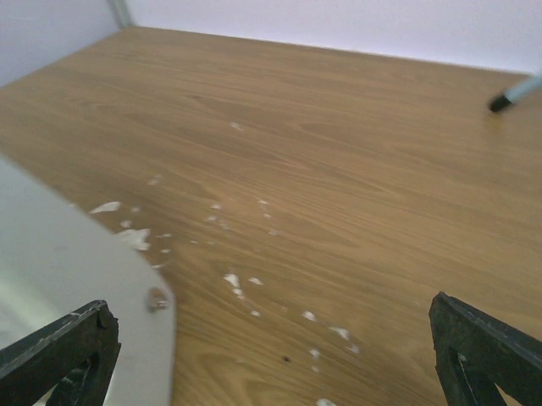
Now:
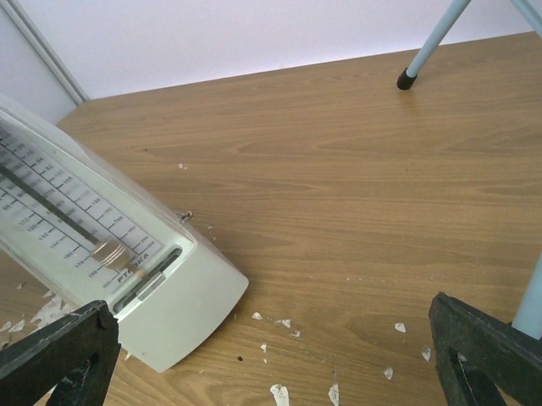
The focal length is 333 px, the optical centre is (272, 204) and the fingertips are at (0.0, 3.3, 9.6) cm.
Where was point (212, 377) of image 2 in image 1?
[252, 372]
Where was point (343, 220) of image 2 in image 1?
[416, 236]
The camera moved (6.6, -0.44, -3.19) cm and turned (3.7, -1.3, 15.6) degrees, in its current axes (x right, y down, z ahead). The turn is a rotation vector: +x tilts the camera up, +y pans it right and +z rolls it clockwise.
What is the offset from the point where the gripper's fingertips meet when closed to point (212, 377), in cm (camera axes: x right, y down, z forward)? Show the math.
Same point in image 1: (252, 372)
Lens distortion: small
With the camera's turn undone = (252, 372) rotated by (-3.7, 1.3, -15.6) degrees = (309, 398)
Disparity in x = 309 - 212 = 97 px
Pixels from centre = 309 - 272 = 37 px
Depth = (focal length · move right - pixels from centre · move ahead) / disparity = (333 · 6.6 - 37 · (-3.19)) / 97 = (2197.8 - (-118.03)) / 97 = 2315.83 / 97 = 23.9 cm
Right of the camera ≈ -4.3 cm
Down from the camera ≈ 12.6 cm
From the fingertips = (right, down, depth) - fingertips = (-4.3, 12.6, 23.9) - (0.0, 3.3, 9.6) = (-4.3, 9.3, 14.3) cm
Between the fingers? no
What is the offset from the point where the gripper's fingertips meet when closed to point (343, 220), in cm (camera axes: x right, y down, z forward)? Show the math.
Same point in image 1: (416, 236)
Lens distortion: small
With the camera's turn undone = (416, 236) rotated by (-3.7, 1.3, -15.6) degrees = (432, 216)
Disparity in x = 432 - 343 = 89 px
Pixels from centre = 432 - 272 = 160 px
Depth = (focal length · move right - pixels from centre · move ahead) / disparity = (333 · 6.6 - 160 · (-3.19)) / 89 = (2197.8 - (-510.4)) / 89 = 2708.2 / 89 = 30.4 cm
Right of the camera = (x - centre x) · depth / focal length = (343 - 272) · 30.4 / 333 = 6.5 cm
Down from the camera = (y - centre y) · depth / focal length = (220 - 204) · 30.4 / 333 = 1.5 cm
From the fingertips = (right, down, depth) - fingertips = (6.5, 1.5, 30.4) - (0.0, 3.3, 9.6) = (6.5, -1.8, 20.8) cm
Between the fingers? no
